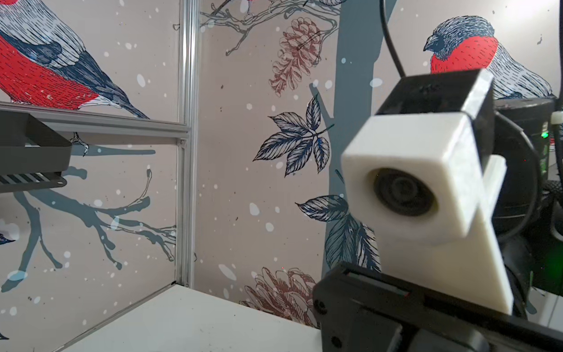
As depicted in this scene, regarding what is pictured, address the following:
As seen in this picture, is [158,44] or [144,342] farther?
[158,44]

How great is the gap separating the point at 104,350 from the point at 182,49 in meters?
0.69

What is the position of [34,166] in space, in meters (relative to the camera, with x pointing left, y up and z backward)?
(0.335, 0.011, -0.419)

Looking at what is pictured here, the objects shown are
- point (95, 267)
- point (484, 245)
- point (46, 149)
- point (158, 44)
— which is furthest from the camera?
point (158, 44)

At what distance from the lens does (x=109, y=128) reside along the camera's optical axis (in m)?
0.65

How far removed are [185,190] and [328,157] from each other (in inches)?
16.89

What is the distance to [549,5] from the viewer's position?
1.806 feet

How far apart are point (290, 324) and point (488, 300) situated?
668 mm

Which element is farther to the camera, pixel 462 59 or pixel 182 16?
pixel 182 16

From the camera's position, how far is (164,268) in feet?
2.86

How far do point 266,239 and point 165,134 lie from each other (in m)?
0.36

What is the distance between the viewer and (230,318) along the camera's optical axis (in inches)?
28.41

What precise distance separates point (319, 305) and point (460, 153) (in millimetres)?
94

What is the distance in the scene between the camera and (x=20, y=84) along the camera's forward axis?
0.53 metres

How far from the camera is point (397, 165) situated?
0.09m

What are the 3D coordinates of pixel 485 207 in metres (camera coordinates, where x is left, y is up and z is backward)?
(-0.066, -0.010, -0.098)

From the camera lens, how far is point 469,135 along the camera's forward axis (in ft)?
0.28

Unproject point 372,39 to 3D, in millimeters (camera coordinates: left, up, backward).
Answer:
(-192, 268, -661)

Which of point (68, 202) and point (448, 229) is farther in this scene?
point (68, 202)

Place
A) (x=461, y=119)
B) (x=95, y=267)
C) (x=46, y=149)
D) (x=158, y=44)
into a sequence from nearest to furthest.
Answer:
(x=461, y=119) → (x=46, y=149) → (x=95, y=267) → (x=158, y=44)

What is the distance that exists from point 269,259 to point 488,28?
0.67 meters

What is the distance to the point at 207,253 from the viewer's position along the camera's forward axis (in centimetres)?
90.1

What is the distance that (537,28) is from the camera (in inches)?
21.97
